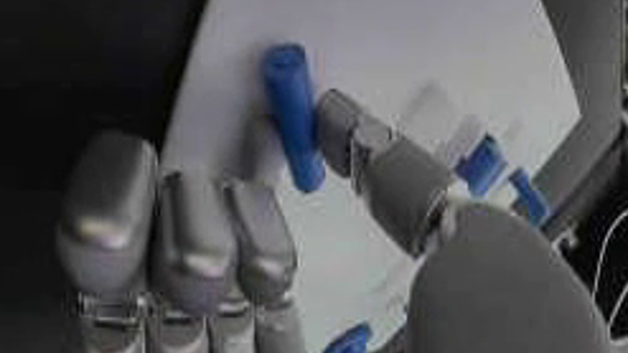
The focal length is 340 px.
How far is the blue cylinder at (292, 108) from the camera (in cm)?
11.5
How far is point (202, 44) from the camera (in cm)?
9.6
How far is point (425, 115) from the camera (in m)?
0.17
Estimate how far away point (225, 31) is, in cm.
9.7
